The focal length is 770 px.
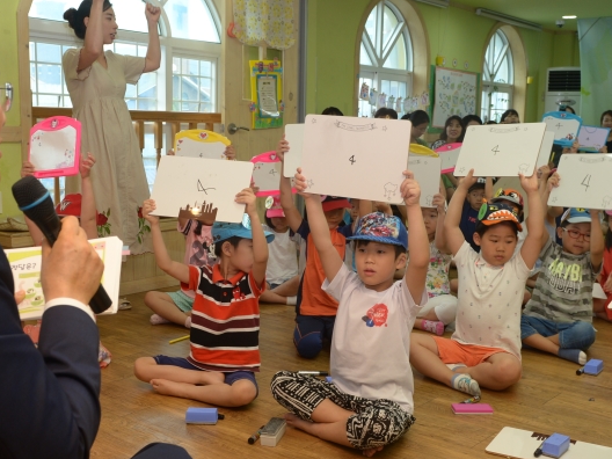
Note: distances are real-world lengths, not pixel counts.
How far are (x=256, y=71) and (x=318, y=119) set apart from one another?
273cm

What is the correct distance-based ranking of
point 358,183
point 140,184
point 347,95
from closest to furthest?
1. point 358,183
2. point 140,184
3. point 347,95

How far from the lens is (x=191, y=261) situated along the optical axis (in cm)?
438

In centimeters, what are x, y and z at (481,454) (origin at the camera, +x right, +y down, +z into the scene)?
(60, 78, 264)

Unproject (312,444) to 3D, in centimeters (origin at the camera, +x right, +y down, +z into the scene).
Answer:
(2, 76, 269)

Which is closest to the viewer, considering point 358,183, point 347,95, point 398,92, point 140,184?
point 358,183

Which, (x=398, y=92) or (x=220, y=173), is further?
(x=398, y=92)

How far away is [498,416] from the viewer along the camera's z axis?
9.94 ft

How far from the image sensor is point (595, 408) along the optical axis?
315 centimetres

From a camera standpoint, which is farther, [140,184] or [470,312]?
[140,184]

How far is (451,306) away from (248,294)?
1.58 meters

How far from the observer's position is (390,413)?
260 centimetres

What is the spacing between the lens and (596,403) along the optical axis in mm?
3202

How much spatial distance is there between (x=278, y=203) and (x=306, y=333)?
1.44 m

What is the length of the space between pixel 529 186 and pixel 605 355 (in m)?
1.12

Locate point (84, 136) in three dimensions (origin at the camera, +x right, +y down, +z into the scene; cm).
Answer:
(-128, -54, 437)

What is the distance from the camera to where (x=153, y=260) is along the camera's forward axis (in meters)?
5.12

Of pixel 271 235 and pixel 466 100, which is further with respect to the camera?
pixel 466 100

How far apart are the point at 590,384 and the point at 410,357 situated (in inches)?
31.5

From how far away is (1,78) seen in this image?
4.30 metres

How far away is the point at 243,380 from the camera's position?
3029 mm

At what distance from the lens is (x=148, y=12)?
4.39 m

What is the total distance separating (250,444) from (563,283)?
7.06ft
